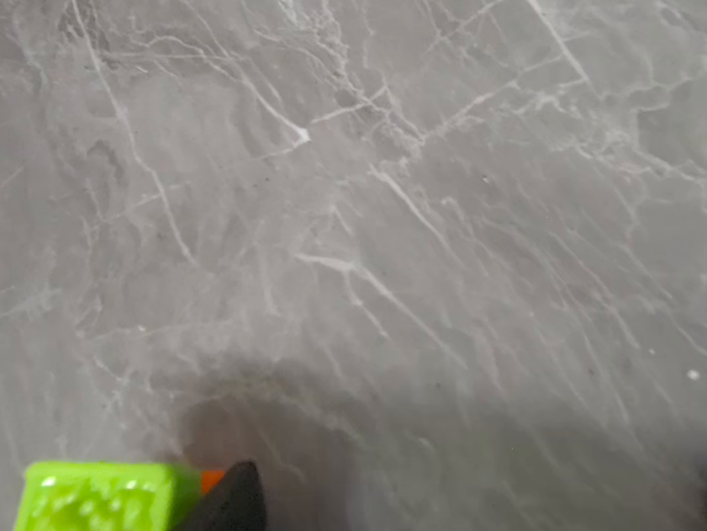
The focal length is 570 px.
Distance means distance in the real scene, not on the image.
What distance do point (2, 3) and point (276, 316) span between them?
0.14 meters

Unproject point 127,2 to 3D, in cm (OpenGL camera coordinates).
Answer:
(-6.5, 7.3, -17.6)

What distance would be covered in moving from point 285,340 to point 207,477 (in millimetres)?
26

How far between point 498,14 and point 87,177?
0.365 ft

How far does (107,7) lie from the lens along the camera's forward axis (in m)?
0.18

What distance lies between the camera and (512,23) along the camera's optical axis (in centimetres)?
13.3

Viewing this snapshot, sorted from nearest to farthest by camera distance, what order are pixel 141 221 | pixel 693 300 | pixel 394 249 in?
pixel 693 300
pixel 394 249
pixel 141 221

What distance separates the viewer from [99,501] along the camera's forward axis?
113 millimetres

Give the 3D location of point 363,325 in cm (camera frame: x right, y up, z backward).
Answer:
(0.3, -1.1, -12.5)

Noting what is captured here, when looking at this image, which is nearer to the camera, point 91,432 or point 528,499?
point 528,499

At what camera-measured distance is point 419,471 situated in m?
0.11

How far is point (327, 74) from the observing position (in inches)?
5.77

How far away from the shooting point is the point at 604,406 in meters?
0.10

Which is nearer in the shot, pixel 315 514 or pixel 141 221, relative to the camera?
pixel 315 514

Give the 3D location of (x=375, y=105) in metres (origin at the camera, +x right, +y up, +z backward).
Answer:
(0.006, 0.037, -0.139)

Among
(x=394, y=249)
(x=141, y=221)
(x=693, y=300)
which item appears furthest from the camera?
(x=141, y=221)

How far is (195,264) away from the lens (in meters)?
0.14

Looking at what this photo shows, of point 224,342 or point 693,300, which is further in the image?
point 224,342

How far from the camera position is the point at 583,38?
0.410ft

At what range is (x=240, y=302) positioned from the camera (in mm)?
137

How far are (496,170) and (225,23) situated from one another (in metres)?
0.09

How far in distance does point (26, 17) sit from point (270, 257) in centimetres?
11.5

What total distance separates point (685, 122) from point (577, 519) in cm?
7.9
